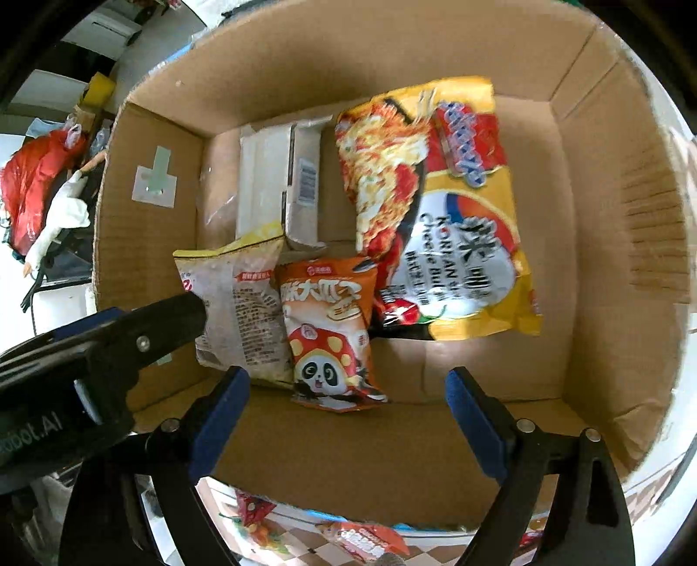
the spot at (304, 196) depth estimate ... 0.17 m
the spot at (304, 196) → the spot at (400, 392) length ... 0.15 m
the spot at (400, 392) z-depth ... 0.18 m
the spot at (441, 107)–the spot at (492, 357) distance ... 0.17 m
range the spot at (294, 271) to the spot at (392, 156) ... 0.09 m
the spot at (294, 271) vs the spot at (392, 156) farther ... The spot at (294, 271)
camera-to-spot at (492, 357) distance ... 0.16 m
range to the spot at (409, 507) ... 0.09 m
